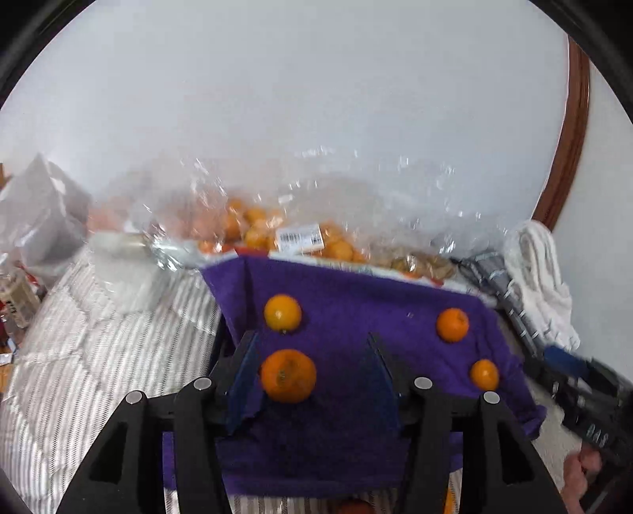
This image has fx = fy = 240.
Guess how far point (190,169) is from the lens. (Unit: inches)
10.1 in

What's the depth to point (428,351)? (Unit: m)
0.235 m

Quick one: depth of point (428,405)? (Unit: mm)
62 mm

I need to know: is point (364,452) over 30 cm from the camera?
no

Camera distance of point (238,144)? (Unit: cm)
31.0 cm

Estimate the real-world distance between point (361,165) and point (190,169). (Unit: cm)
22.8 cm

